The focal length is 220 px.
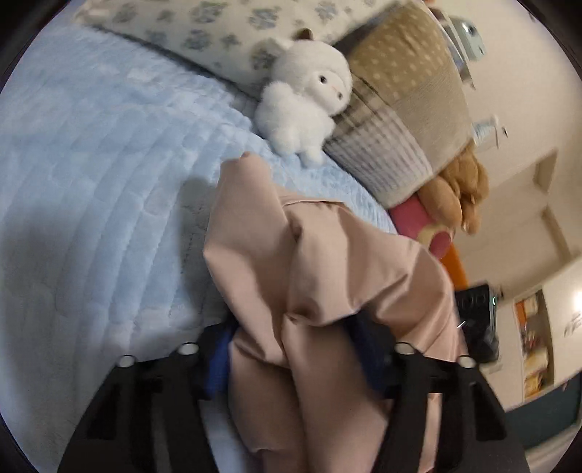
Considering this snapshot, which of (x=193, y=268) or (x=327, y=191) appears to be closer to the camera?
(x=193, y=268)

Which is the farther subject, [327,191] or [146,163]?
[327,191]

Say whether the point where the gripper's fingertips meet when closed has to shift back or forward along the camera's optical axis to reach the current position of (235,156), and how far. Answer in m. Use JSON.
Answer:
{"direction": "forward", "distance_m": 0.048}

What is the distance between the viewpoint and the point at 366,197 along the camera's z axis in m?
0.42

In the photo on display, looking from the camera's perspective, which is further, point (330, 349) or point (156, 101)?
point (156, 101)

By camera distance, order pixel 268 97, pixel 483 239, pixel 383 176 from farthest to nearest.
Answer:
pixel 483 239 > pixel 383 176 > pixel 268 97

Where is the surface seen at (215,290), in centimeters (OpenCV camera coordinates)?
(-4.3, 2.2, 12.0)

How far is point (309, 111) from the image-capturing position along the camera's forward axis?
21.6 centimetres

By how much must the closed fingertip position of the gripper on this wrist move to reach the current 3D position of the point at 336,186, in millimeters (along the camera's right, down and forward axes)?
(67, -131, 195)

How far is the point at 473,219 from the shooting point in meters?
0.53

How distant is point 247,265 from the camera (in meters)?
0.10

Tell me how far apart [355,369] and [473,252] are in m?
2.76

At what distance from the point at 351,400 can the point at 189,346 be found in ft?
0.23

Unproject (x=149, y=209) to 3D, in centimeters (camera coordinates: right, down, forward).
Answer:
(-8.0, -2.3, 10.7)

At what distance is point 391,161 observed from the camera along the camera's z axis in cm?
34.2

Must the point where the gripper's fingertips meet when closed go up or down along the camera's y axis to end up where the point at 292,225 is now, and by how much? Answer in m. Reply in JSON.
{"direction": "up", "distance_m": 0.046}

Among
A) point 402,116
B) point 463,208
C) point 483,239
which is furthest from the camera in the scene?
point 483,239

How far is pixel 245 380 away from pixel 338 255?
0.07 m

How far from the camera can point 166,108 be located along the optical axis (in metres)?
0.14

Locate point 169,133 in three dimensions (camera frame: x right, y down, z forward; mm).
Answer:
(-92, -88, 134)

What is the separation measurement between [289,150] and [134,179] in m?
0.17

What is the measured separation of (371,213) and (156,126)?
0.38 meters

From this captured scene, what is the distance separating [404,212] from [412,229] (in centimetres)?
5.0

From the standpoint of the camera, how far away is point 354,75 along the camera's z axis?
0.796 feet

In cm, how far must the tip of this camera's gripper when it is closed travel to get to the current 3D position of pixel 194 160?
12.4

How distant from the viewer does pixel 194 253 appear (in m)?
0.12

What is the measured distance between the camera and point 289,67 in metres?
0.18
